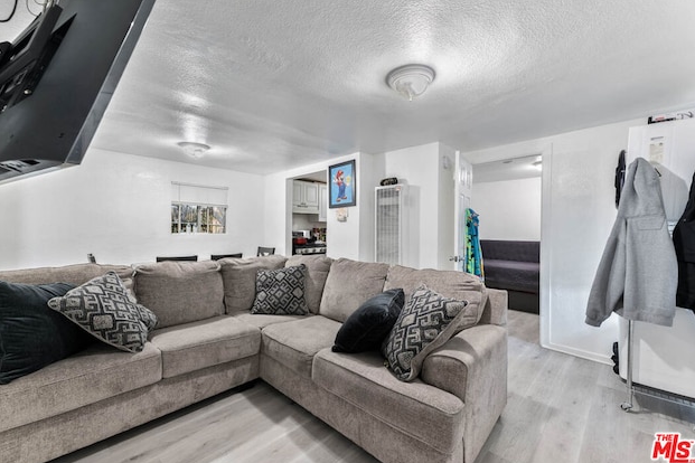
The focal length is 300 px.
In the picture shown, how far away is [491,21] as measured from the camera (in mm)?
1524

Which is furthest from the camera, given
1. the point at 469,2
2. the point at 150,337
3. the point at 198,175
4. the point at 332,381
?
the point at 198,175

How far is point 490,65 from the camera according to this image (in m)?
1.92

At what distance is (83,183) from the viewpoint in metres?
3.95

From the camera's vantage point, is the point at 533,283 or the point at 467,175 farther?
the point at 533,283

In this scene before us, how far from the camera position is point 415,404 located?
135cm

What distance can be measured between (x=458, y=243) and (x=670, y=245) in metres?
1.54

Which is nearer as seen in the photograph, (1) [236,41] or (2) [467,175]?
(1) [236,41]

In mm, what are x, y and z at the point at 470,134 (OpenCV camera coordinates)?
(1374, -1080, 3327)

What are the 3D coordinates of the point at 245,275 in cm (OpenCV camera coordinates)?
(-95, 41, 278)

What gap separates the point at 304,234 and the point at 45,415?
5.22 meters

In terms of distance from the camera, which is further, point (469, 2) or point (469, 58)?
point (469, 58)

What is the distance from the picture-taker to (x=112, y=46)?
0.56m

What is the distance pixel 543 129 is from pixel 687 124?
3.70 ft

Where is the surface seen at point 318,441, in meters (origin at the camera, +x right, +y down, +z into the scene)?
(-0.17, 1.23, 1.74)

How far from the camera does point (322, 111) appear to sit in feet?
8.88

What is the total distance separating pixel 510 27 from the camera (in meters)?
1.56

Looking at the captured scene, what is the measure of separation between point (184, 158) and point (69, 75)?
4497 millimetres

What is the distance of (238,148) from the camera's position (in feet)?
13.1

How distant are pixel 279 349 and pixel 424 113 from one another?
236 centimetres

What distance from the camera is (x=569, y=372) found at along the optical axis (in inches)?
104

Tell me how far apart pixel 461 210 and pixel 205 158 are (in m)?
3.75

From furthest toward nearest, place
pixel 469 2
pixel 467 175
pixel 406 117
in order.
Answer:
1. pixel 467 175
2. pixel 406 117
3. pixel 469 2
